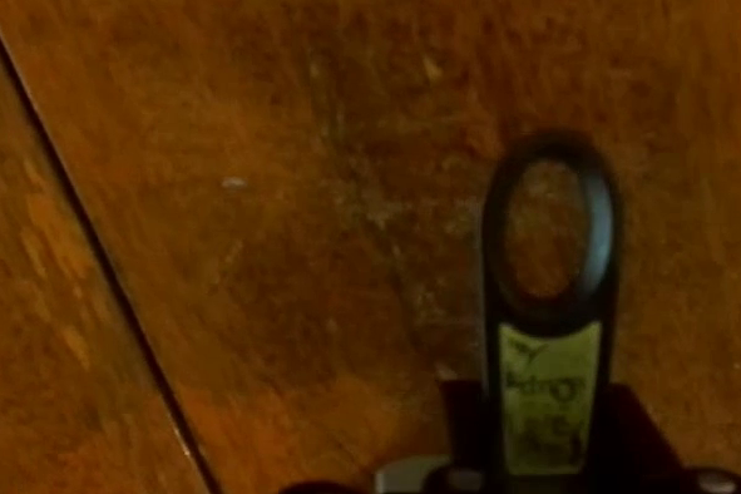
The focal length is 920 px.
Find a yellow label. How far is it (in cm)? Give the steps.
Location: (551, 364)
Endpoints: (549, 339), (549, 474)
Size in pixels = 474 − 339 = 135 px
True size ≈ 2.5 cm
Distance = focal length × true size / size in pixels = 920 × 2.5 / 135 = 17.0 cm
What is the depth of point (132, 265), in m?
0.185
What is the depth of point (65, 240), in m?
0.183
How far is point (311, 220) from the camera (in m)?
0.184
